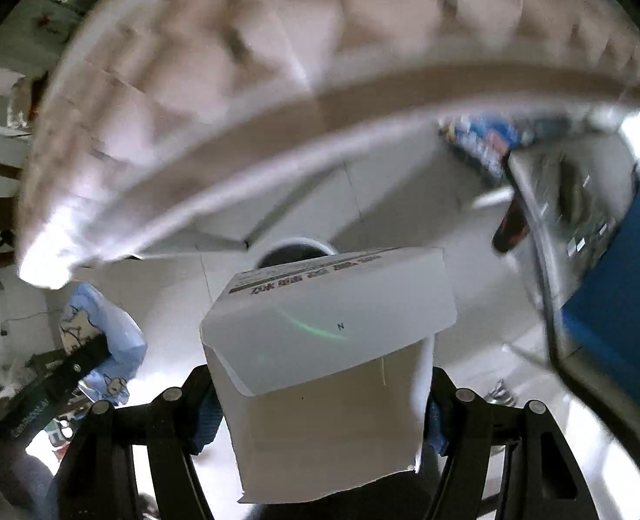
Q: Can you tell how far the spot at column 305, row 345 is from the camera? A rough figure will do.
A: 64mm
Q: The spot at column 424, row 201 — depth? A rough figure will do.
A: 766mm
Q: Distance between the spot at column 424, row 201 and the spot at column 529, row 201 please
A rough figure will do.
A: 456mm
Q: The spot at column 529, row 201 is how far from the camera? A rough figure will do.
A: 317mm
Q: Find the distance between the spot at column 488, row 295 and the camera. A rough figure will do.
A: 720mm
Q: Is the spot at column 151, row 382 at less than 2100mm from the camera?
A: Yes
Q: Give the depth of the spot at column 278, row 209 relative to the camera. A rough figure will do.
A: 861mm
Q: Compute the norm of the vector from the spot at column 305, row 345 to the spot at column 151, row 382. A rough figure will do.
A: 1352mm
